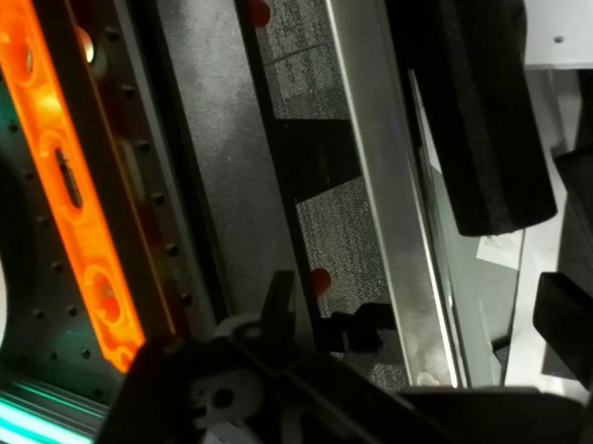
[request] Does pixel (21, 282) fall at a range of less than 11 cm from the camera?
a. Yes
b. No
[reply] b
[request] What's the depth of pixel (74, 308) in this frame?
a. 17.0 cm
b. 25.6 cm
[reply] b
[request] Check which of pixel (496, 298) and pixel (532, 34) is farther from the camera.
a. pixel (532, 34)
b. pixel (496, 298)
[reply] b
